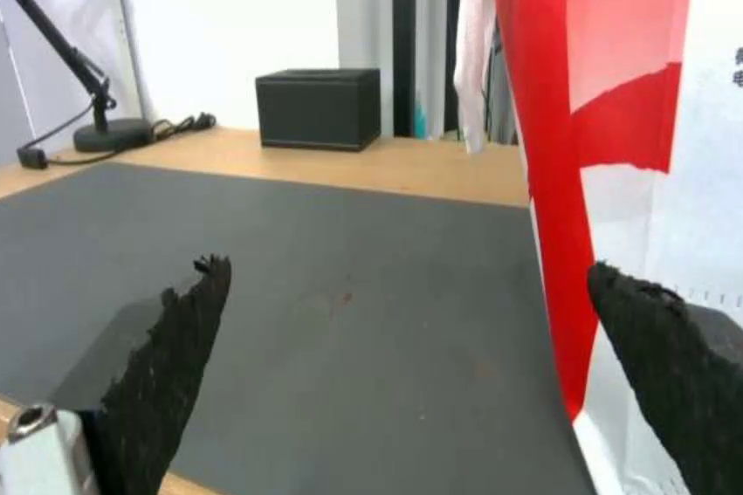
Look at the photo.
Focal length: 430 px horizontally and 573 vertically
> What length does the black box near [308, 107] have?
approximately 22.6 centimeters
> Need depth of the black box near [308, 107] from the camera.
approximately 75.8 centimeters
